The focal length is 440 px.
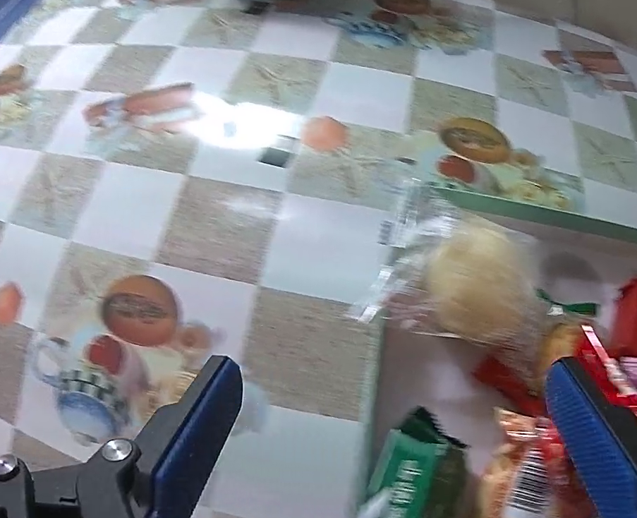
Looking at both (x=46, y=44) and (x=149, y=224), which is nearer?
(x=149, y=224)

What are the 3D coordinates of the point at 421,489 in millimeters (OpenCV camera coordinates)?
(36, 89, 146)

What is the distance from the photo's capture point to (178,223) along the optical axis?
0.25 meters

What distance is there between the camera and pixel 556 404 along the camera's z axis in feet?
0.33

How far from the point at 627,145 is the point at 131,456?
0.37 metres

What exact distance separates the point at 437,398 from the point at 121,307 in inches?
6.94

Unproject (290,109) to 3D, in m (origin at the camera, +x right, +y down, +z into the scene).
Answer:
(-0.021, -0.101, 0.282)

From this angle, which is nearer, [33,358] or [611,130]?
[33,358]

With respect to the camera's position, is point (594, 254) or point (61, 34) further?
point (61, 34)

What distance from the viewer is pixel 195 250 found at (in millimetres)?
240

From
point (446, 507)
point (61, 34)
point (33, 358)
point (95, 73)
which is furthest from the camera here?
point (61, 34)

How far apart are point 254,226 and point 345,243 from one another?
0.05m

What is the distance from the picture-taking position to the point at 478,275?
184 mm

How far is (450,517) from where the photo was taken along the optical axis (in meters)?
0.16

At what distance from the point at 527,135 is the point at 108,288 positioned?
11.61 inches

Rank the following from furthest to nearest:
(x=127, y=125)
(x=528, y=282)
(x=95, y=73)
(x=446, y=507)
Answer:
(x=95, y=73) → (x=127, y=125) → (x=528, y=282) → (x=446, y=507)

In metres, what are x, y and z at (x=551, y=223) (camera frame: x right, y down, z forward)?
(0.134, -0.020, 0.224)

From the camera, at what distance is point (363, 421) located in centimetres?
19.9

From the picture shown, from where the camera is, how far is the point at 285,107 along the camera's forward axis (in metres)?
0.28

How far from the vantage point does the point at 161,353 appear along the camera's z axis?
216mm

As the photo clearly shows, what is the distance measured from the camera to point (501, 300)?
181 millimetres

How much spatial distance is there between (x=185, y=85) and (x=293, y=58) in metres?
0.08

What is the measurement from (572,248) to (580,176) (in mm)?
66
